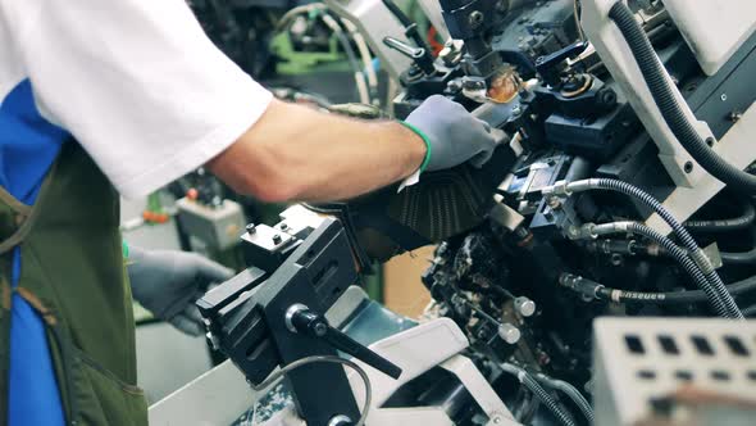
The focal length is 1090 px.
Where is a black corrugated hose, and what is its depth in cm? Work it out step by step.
Pixel: (695, 272)
Endpoints: (632, 223), (742, 317)
Apparent size = sqrt((742 - 632)^2 + (317 - 223)^2) = 145 px
Physical size: about 13.8 cm
Depth = focal length * physical size / apparent size = 1090 * 13.8 / 145 = 103.7 cm
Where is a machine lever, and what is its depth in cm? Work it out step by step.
Pixel: (336, 339)
Endpoints: (287, 312), (400, 375)
Apparent size = sqrt((400 - 287)^2 + (375 - 312)^2) = 129 px
Physical size: about 12.0 cm
Depth = focal length * physical size / apparent size = 1090 * 12.0 / 129 = 101.4 cm
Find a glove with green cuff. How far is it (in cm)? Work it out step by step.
Pixel: (173, 284)
Endpoints: (127, 262), (200, 297)
Apparent size = sqrt((200 - 127)^2 + (297 - 262)^2) = 81 px
Physical size: about 11.3 cm
Depth = focal length * physical size / apparent size = 1090 * 11.3 / 81 = 152.1 cm
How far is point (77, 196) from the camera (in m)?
1.001
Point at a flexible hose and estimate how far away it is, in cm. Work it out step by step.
Pixel: (668, 244)
Endpoints: (590, 178), (742, 315)
Apparent size = sqrt((742 - 590)^2 + (315 - 178)^2) = 205 px
Physical size: about 19.4 cm
Depth = focal length * physical size / apparent size = 1090 * 19.4 / 205 = 103.2 cm
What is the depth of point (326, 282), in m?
1.058
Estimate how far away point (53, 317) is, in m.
1.012
